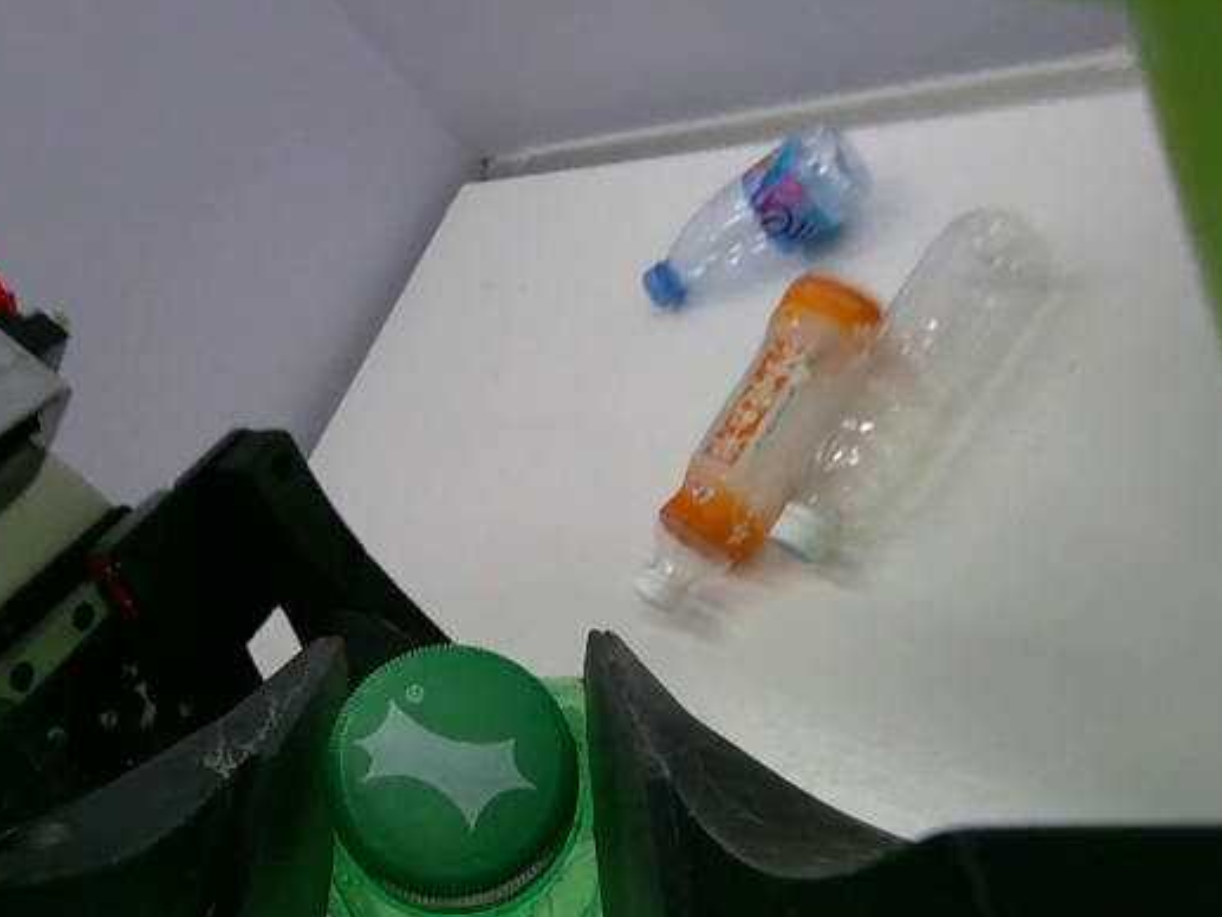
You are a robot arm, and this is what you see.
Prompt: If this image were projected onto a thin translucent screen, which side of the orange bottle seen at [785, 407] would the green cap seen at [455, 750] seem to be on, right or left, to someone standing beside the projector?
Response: left

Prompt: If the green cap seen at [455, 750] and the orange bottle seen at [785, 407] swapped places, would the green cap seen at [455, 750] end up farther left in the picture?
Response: no

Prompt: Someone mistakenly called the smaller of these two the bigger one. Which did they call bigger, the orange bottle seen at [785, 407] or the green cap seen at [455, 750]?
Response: the green cap

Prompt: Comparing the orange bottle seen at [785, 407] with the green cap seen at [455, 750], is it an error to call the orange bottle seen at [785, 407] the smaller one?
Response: yes

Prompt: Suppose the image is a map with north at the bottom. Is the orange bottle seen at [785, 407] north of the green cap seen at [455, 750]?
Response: no

